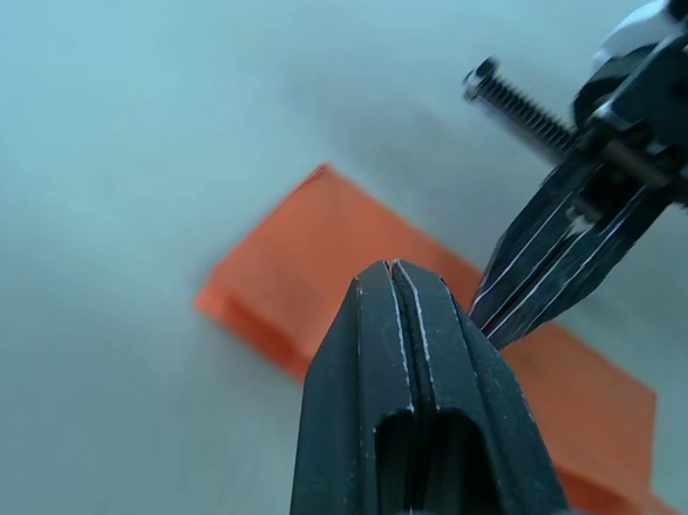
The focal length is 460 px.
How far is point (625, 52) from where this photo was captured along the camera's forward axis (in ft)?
0.462

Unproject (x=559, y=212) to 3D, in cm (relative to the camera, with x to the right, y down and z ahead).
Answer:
(6.4, -1.3, 13.5)

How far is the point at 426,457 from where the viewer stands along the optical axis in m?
0.062

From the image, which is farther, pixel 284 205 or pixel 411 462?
pixel 284 205

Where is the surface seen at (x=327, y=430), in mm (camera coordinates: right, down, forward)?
(-2, 22, 59)

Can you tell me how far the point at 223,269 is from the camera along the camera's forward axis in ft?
0.437

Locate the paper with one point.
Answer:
(346, 241)

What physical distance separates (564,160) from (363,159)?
0.074m

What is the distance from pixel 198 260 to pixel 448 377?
98 millimetres

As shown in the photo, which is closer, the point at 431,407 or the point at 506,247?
the point at 431,407

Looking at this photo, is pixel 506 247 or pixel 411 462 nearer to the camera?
pixel 411 462

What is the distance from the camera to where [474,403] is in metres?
0.061

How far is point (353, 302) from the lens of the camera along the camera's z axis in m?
0.077

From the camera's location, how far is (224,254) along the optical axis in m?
0.143

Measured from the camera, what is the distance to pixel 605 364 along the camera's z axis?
0.158 m

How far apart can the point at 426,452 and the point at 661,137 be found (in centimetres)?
11.1

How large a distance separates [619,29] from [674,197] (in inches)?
2.40

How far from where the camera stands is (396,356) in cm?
6.4
